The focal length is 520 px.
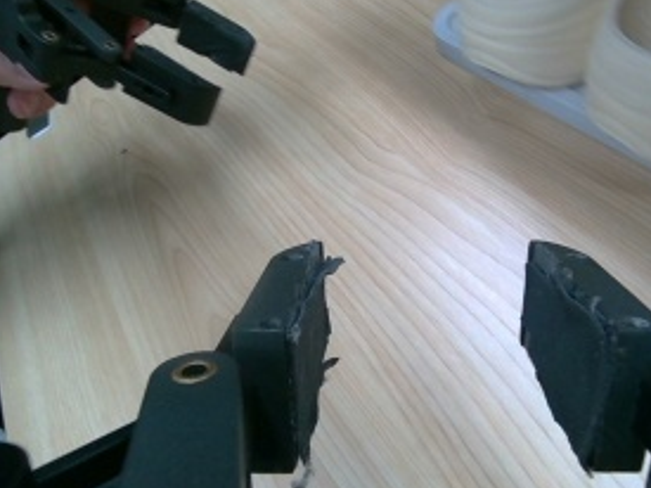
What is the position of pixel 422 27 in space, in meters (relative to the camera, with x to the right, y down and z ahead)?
(0.063, -0.139, 0.327)

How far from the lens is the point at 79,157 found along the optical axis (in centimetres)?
41.2

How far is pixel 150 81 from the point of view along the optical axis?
24.1 centimetres

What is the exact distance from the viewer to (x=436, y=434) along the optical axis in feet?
0.63

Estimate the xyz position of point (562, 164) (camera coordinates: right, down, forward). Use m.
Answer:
(0.112, -0.037, 0.232)

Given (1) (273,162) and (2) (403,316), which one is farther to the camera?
(1) (273,162)

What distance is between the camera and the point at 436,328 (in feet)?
0.71

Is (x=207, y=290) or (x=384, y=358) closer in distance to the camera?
(x=384, y=358)

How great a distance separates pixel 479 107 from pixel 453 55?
43mm

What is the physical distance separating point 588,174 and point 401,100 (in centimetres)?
11.9

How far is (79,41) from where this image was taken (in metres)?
0.23

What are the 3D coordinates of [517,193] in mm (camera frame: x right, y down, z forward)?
(90, -24, 234)

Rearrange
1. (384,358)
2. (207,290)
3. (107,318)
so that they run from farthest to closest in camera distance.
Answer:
(107,318) → (207,290) → (384,358)

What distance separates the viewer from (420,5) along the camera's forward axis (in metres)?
0.34

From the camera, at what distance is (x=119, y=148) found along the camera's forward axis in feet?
1.30

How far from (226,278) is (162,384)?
217 mm

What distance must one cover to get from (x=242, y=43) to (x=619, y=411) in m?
0.27

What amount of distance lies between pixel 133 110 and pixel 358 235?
246mm

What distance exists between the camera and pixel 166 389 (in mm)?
68

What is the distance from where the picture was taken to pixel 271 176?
0.31 m

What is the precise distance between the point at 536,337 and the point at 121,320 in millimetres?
256

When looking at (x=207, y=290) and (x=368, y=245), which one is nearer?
(x=368, y=245)

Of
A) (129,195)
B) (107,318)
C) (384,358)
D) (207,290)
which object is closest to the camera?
(384,358)
